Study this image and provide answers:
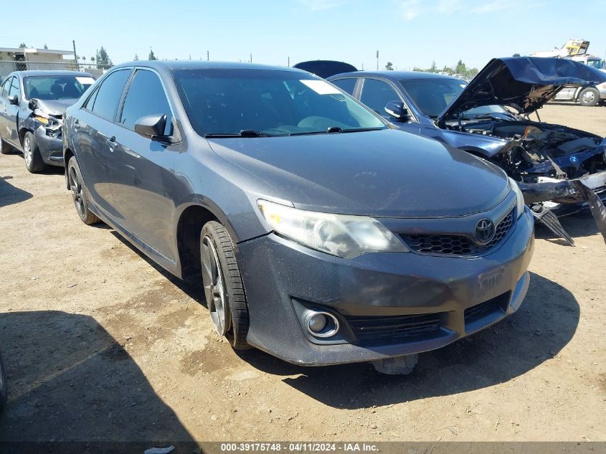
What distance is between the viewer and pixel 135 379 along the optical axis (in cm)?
254

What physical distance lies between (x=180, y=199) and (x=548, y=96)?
480cm

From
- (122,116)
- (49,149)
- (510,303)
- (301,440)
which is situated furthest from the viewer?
(49,149)

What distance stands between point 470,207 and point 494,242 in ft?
0.76

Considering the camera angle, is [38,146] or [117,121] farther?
[38,146]

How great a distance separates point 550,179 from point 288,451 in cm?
375

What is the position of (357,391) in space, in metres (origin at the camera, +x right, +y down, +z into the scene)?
(0.28, 0.84, 2.41)

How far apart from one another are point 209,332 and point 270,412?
870 millimetres

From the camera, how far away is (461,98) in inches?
197

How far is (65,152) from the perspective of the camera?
16.8 ft

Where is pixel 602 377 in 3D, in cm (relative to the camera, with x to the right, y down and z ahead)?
(157, 79, 250)

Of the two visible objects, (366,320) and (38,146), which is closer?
(366,320)

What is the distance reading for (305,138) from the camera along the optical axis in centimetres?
303

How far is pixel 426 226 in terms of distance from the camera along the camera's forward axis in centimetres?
218

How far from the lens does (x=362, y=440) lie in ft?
6.91

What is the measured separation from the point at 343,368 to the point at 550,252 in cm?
269

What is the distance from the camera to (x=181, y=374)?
2.59 metres

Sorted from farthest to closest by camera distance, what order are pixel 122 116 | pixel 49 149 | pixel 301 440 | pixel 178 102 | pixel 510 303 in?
pixel 49 149 → pixel 122 116 → pixel 178 102 → pixel 510 303 → pixel 301 440

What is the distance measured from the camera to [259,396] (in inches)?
94.9

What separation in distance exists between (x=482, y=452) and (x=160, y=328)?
200cm

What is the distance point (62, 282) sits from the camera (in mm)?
3766

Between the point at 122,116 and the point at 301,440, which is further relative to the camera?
the point at 122,116

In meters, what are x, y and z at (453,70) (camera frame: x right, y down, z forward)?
(17.42, -18.08, 55.00)
